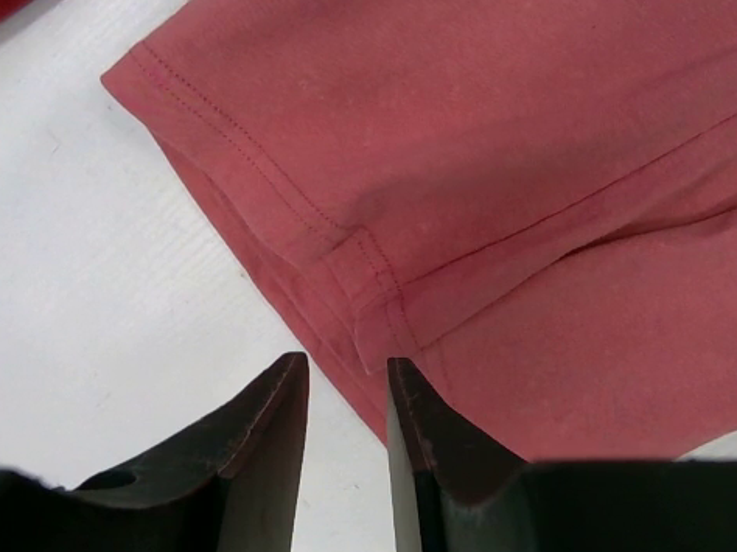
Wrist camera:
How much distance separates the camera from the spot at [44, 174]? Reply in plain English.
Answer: That's 9.4 in.
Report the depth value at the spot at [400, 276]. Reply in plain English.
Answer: Around 8.5 in.
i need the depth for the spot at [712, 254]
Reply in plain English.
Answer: The spot at [712, 254] sits about 8.0 in away.
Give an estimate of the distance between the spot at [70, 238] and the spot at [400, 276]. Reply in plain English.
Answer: It's about 5.3 in.
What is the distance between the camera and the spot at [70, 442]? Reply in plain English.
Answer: Approximately 10.6 in.
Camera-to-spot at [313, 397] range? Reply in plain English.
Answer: Its depth is about 9.7 in.
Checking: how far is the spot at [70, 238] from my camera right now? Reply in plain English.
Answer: Around 9.6 in.
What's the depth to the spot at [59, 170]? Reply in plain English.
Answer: Somewhere near 9.4 in.
